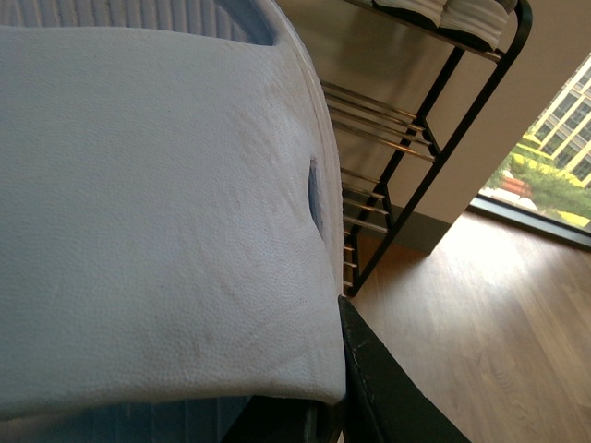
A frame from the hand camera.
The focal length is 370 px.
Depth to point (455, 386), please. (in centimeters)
75.3 cm
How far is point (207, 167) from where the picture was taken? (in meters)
0.066 m
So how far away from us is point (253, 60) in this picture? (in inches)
3.4 in
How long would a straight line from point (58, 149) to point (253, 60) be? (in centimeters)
4.7 cm
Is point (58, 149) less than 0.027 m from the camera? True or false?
false
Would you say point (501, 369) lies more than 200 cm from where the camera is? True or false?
false
